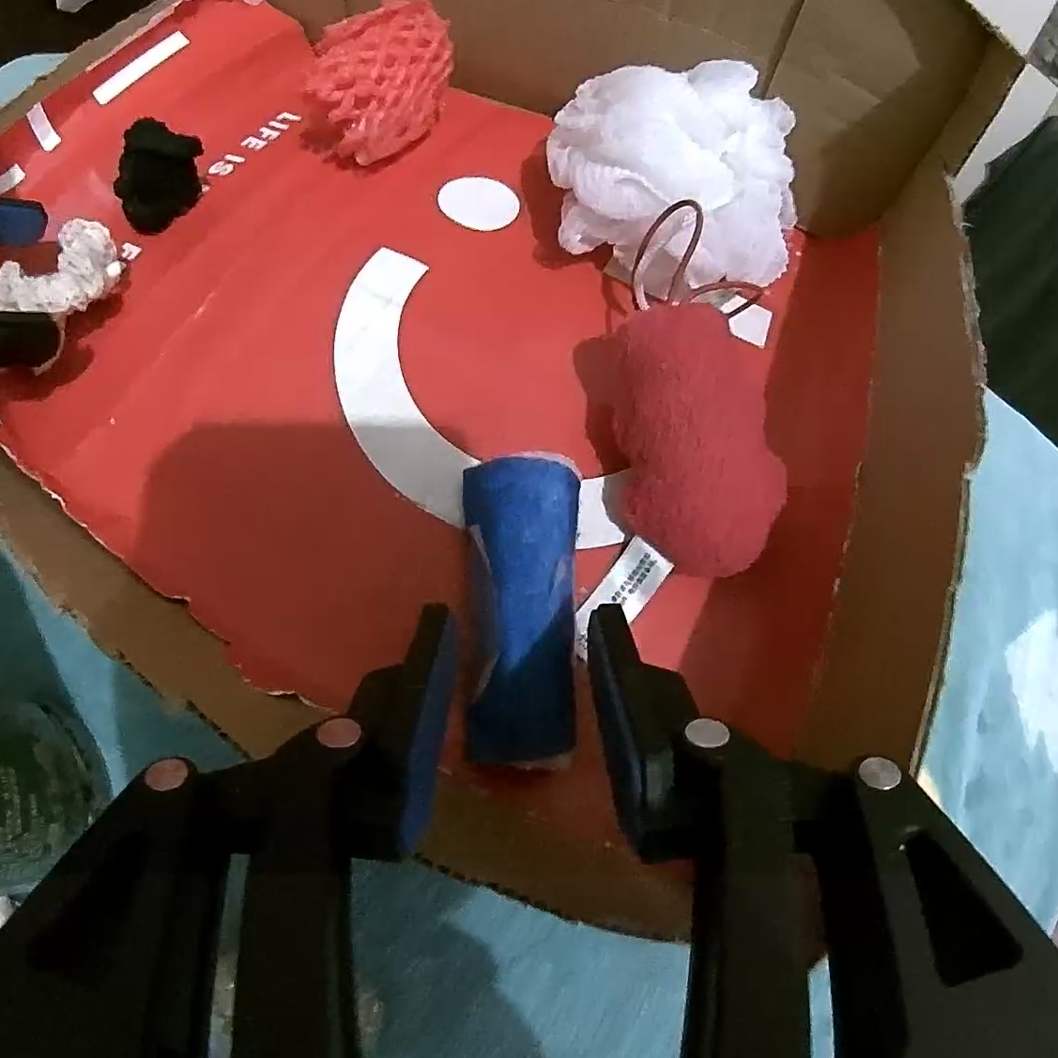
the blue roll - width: 0.9in
